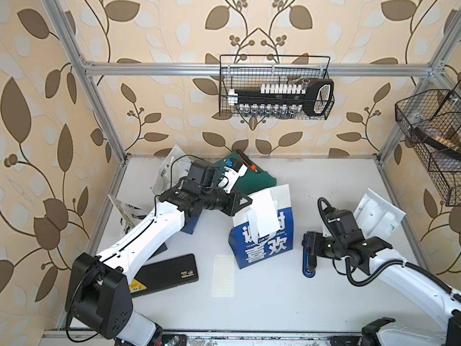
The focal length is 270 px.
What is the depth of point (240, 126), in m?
1.138
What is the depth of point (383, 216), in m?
0.784
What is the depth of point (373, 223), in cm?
82.2
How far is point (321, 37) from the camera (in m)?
0.868
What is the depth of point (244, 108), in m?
0.883
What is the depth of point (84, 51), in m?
0.905
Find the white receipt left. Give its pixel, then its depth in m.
(221, 283), 0.881 m
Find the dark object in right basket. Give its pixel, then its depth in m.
(430, 142), 0.759 m
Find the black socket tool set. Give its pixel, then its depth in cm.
(310, 98), 85.3 cm
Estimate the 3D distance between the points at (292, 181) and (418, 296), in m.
0.666
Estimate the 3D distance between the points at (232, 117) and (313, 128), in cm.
34.3
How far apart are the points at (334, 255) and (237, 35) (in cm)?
72.0
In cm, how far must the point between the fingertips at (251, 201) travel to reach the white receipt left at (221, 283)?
29.7
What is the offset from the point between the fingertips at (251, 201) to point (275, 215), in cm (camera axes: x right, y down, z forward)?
7.2, 4.4, 2.4
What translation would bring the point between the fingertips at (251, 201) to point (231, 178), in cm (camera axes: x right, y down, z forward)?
-5.8, -6.7, -7.2
